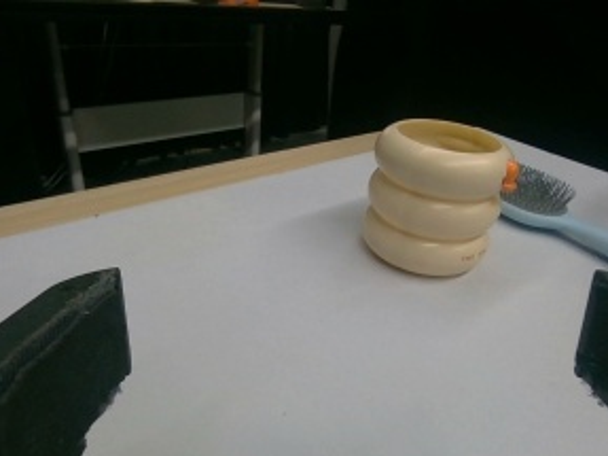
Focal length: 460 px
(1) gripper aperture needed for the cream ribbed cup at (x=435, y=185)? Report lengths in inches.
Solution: I'd estimate 3.8 in.
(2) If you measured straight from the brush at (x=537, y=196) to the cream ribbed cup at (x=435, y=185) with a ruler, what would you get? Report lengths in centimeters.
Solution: Approximately 19.4 cm.
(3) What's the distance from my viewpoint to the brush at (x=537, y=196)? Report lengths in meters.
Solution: About 0.450 m.
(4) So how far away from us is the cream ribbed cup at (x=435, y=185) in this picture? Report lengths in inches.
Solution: Looks like 12.4 in.
